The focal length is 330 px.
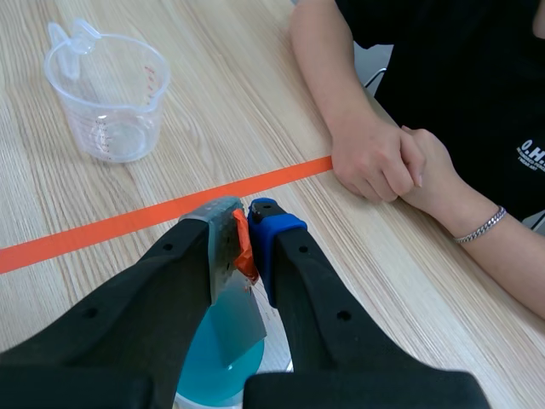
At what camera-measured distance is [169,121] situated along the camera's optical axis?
0.37 meters

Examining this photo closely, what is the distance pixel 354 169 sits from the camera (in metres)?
0.38

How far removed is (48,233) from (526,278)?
48.1cm

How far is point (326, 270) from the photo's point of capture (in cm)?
8.1

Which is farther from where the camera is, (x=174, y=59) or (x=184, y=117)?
(x=174, y=59)

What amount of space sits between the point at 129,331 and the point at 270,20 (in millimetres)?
598

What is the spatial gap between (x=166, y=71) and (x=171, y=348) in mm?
266

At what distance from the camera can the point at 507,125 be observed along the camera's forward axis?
0.43 metres

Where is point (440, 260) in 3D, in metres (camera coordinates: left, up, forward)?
(-0.193, -0.068, 0.392)

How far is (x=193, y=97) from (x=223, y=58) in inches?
3.85

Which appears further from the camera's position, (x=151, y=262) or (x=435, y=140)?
(x=435, y=140)

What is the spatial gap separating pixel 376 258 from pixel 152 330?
12.66 inches

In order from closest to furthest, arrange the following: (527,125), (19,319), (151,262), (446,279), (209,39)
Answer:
(151,262) → (19,319) → (446,279) → (527,125) → (209,39)

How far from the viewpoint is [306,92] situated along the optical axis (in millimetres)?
485

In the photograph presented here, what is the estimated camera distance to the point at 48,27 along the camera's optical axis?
389 millimetres

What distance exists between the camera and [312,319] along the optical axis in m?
0.07

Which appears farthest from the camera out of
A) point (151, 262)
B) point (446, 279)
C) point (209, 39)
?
point (209, 39)

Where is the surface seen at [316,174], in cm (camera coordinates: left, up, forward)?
(-4.6, 3.4, 40.3)

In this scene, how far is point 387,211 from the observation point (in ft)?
1.34

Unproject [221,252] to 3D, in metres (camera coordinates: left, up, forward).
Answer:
(0.019, -0.017, 0.113)

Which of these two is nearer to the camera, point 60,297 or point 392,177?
point 60,297

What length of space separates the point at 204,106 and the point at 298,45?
0.618ft

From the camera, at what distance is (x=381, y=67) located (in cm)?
79.8
